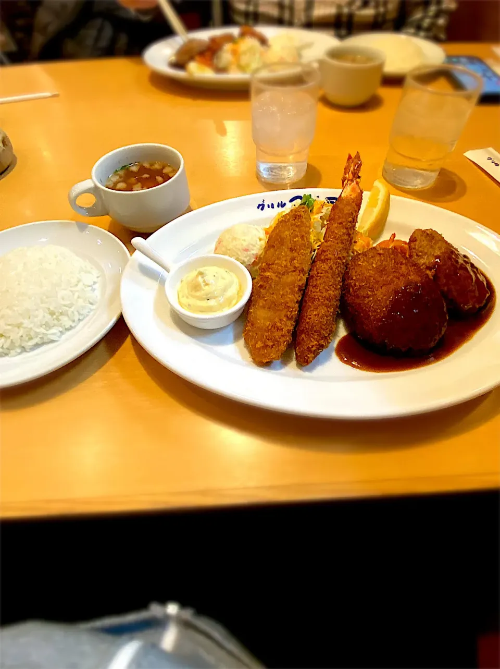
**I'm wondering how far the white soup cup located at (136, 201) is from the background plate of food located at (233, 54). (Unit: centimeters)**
39.4

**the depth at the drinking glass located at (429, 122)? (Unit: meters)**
0.601

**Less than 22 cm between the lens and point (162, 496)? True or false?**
false

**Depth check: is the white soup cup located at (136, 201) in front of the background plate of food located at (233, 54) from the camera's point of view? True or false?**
true

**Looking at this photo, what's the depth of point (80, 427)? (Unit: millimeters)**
414

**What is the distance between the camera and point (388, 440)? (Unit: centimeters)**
40.2

